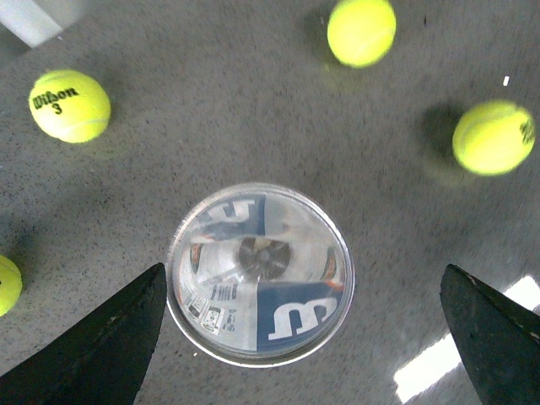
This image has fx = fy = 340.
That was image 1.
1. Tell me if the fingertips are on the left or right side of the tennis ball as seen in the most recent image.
right
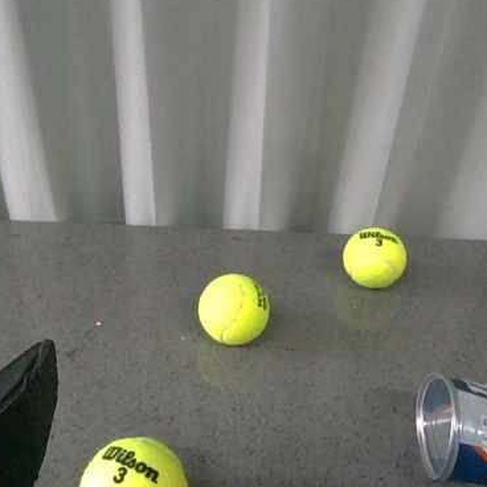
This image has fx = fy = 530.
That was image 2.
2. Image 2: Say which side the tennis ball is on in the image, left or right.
left
